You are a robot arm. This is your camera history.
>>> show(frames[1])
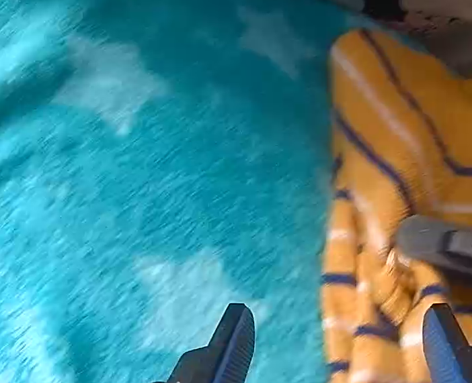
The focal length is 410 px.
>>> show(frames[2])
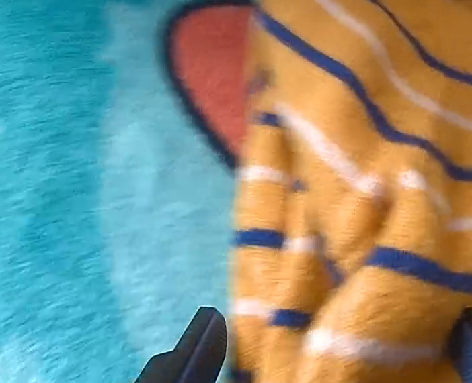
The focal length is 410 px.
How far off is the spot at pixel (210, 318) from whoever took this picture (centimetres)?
10.5 cm.
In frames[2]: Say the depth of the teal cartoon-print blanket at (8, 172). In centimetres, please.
15.3 cm.
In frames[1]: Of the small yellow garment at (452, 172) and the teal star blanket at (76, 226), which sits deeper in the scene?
The small yellow garment.
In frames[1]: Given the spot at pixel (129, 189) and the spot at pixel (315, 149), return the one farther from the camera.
The spot at pixel (315, 149).
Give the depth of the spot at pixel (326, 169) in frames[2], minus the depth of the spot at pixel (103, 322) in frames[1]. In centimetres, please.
-3.6 cm.
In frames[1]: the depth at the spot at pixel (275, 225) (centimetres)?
19.4 cm.
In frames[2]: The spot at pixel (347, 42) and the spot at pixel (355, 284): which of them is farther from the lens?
The spot at pixel (347, 42).
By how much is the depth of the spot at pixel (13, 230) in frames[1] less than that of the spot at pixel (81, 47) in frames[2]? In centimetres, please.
3.3 cm.
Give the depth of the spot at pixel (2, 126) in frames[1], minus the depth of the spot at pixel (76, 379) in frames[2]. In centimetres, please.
3.2 cm.
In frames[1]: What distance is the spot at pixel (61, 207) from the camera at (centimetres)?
16.0 cm.
